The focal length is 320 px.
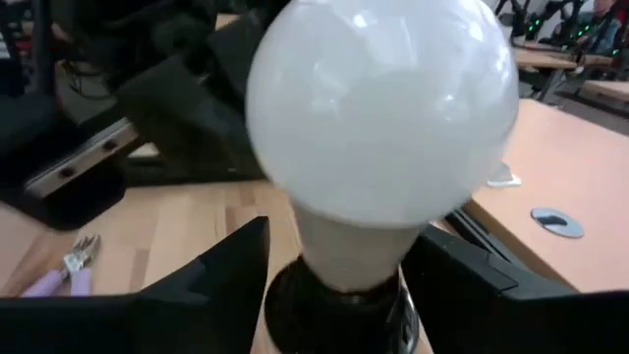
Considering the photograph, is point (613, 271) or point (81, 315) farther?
point (613, 271)

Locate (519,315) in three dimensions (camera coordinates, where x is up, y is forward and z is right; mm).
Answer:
(-24, 55, 36)

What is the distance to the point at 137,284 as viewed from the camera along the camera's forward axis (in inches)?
13.50

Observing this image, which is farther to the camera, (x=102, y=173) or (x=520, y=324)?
(x=102, y=173)

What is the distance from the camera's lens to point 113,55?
0.466 ft

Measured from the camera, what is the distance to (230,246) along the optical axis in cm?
8.0

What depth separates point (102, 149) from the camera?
0.474 ft

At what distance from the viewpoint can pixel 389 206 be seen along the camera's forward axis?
6.0 cm

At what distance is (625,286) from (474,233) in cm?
18.3

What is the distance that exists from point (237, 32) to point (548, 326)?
0.15m

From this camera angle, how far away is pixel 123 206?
0.45m

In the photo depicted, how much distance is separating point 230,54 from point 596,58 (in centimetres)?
353.8

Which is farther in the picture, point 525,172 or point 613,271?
point 525,172

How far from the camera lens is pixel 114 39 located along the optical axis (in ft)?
0.46

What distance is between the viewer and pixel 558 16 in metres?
2.91

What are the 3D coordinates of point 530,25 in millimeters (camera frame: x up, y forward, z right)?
(1439, 3040, 2098)
